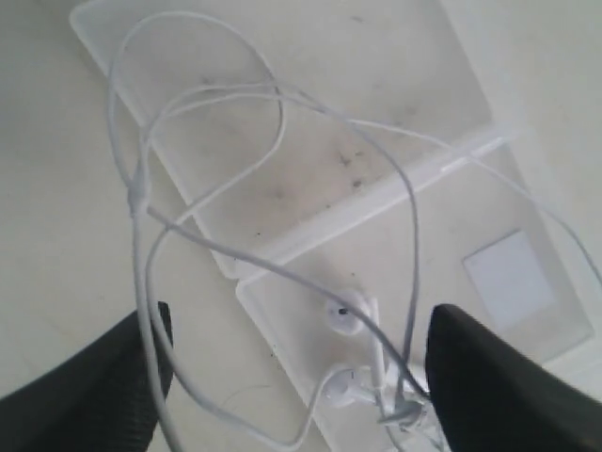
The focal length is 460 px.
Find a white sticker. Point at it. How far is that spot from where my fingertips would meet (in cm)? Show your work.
Where the fingertips would meet: at (297, 331), depth ≈ 12.0 cm
White sticker: at (508, 279), depth ≈ 17.5 cm
Forward = object depth − fingertip depth = 17.5 − 12.0 = 5.5 cm
Right of the fingertips ≈ 7.9 cm
Down from the fingertips ≈ -0.5 cm
Straight-line distance = √(forward² + right² + down²) = √(5.5² + 7.9² + (-0.5)²) = 9.6 cm
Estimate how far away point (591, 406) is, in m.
0.07
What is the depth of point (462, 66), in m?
0.16
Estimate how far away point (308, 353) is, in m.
0.17
